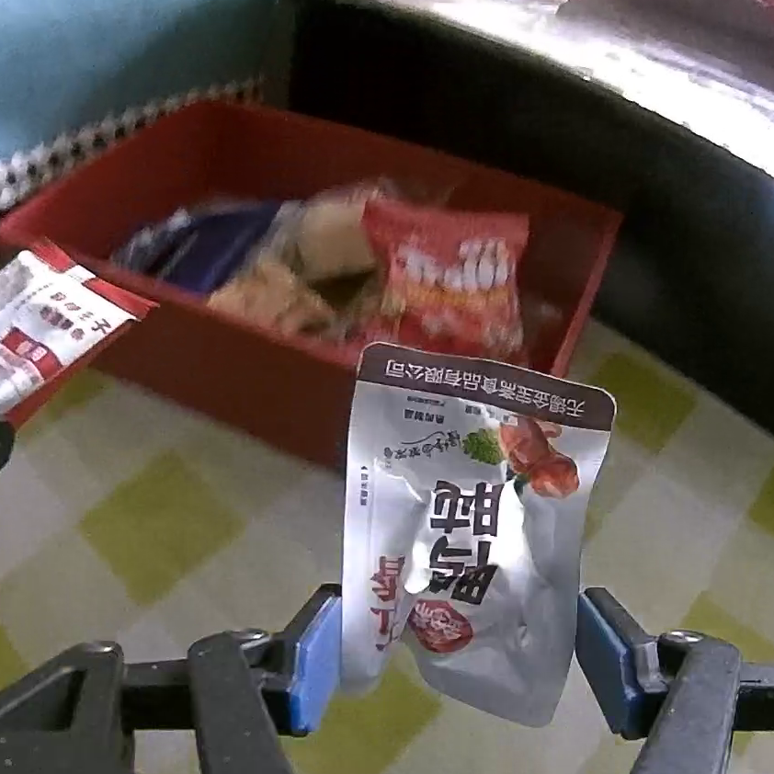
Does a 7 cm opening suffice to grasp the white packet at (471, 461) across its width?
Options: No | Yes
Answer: Yes
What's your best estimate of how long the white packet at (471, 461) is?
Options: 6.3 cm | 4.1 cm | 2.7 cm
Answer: 6.3 cm
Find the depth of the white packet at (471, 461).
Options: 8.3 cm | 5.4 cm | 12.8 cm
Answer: 12.8 cm
